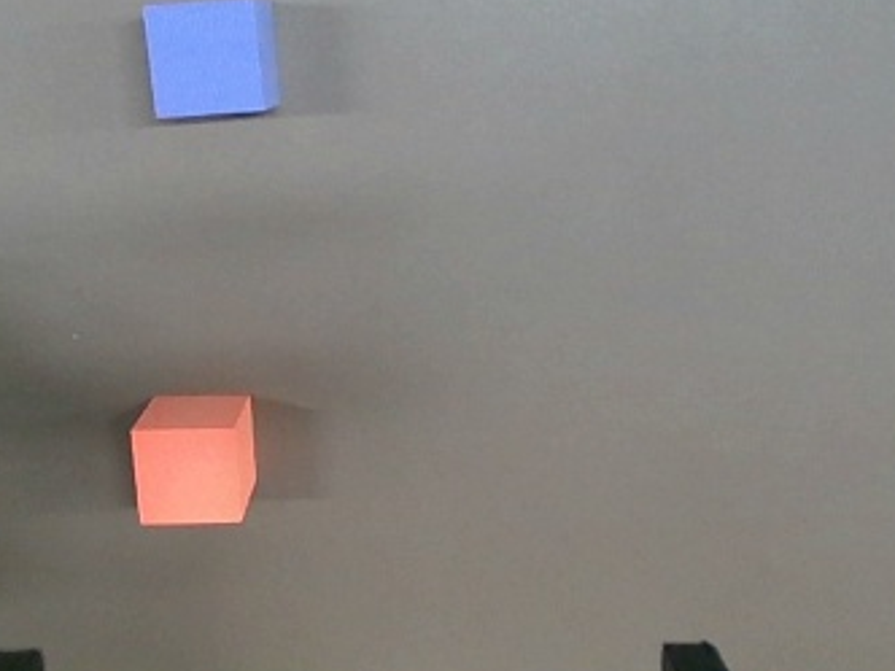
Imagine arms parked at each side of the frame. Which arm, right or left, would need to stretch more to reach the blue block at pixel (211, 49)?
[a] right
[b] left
[a] right
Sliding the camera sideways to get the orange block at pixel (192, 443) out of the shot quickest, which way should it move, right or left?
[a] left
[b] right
[b] right
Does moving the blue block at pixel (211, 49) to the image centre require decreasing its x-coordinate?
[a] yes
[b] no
[b] no
